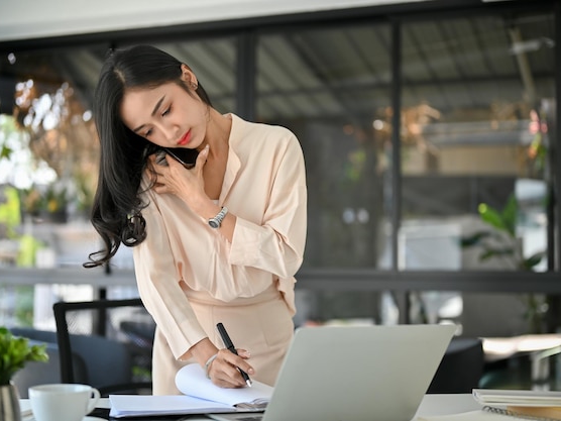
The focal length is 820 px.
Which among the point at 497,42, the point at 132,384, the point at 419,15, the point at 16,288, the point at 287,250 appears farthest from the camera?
the point at 497,42

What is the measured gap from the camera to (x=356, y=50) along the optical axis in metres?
7.00

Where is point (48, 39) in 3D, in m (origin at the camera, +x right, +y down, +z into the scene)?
(-1.33, -0.98, 4.73)

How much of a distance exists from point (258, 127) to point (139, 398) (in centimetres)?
82

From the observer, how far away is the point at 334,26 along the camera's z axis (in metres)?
4.30

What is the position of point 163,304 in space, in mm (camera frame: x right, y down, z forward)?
(-268, 216, 1890)

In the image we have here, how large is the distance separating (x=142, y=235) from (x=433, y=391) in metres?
1.90

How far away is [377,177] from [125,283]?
11.9 feet

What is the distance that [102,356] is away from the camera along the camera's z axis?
13.3 feet

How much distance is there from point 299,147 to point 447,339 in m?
0.80

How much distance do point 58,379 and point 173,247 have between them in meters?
1.77

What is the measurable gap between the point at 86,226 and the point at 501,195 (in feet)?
11.9

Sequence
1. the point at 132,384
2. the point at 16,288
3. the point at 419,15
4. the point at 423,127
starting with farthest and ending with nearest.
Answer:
the point at 423,127 > the point at 16,288 > the point at 419,15 > the point at 132,384

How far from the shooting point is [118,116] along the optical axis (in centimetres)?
194

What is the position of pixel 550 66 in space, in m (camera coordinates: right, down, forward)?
(1.87, -1.00, 5.74)

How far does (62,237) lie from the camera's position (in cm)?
557

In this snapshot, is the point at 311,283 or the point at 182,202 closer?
the point at 182,202

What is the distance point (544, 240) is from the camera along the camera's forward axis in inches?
226

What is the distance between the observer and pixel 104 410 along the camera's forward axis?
59.8 inches

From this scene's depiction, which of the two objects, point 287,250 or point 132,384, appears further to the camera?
point 132,384

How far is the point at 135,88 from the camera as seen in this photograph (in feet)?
6.18

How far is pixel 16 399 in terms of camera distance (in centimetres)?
117

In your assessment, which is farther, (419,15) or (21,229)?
(21,229)
